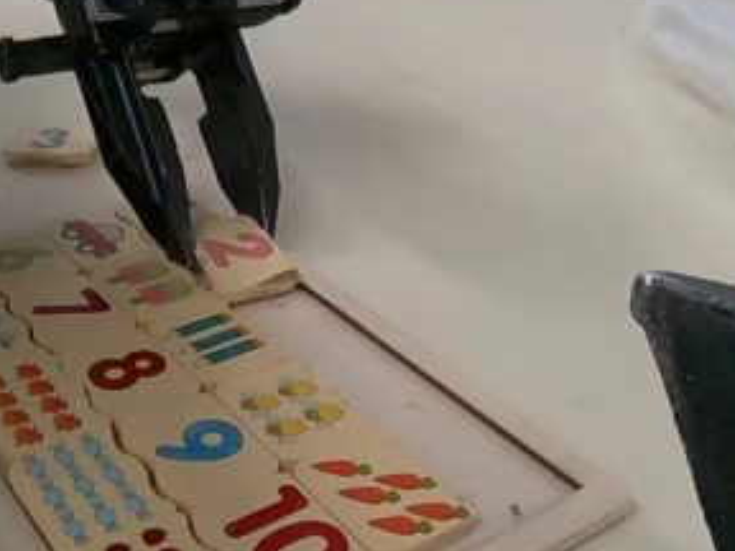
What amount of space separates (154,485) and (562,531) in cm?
9.1

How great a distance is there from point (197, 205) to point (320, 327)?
80 mm

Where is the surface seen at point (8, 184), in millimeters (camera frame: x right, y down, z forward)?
(-138, -35, 365)

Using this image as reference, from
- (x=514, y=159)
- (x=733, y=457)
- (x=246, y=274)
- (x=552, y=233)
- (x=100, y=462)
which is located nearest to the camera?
(x=733, y=457)

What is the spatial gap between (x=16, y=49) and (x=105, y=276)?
0.078 m

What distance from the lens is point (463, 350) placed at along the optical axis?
29.1 cm

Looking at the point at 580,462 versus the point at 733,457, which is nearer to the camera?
the point at 733,457

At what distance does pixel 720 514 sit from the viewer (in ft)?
0.313

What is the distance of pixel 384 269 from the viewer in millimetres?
327

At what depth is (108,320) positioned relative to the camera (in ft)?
0.919

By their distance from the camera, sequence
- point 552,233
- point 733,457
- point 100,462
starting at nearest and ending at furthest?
point 733,457 < point 100,462 < point 552,233

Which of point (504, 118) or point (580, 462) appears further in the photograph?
point (504, 118)

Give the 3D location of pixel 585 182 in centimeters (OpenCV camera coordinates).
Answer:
(8.1, -3.6, 39.3)

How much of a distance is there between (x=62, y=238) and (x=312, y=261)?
8.3 centimetres

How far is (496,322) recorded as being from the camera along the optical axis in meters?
0.306

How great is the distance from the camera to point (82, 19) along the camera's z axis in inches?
11.67

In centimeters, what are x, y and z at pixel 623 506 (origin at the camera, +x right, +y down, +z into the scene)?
(5.7, 5.2, 24.0)

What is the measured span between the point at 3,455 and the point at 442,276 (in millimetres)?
154

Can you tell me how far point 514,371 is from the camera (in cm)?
28.5

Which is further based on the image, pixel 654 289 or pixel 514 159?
pixel 514 159

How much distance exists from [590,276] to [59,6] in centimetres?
19.2

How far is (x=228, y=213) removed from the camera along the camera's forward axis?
0.344 meters

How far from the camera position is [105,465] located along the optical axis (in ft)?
0.747
